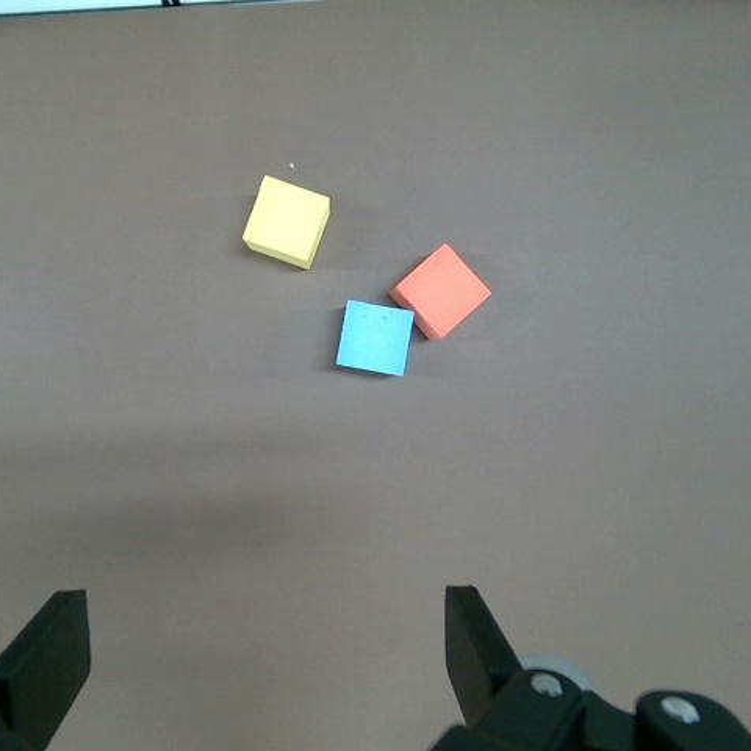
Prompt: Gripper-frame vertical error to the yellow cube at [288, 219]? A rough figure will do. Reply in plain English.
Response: For the arm to point straight at the yellow cube at [288, 219], its up/down shift in the gripper's own frame is 156 mm up.

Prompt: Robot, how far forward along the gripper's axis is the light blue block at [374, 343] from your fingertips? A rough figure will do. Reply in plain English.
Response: Ignoring sideways offset, the light blue block at [374, 343] is ahead of the fingertips along the gripper's pointing direction by 386 mm.

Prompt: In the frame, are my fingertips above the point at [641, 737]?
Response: Yes.

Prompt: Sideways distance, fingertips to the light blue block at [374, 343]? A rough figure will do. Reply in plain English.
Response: Centering the tool tip on the light blue block at [374, 343] calls for a sideways translation of 75 mm to the right.

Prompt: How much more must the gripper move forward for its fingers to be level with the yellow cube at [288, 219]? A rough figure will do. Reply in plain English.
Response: To be level with the yellow cube at [288, 219], the gripper must still advance 398 mm.

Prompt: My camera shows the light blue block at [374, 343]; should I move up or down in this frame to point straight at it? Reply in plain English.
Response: To line up on the light blue block at [374, 343], the camera view shows the gripper should go up.

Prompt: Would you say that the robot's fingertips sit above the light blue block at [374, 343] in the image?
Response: No.

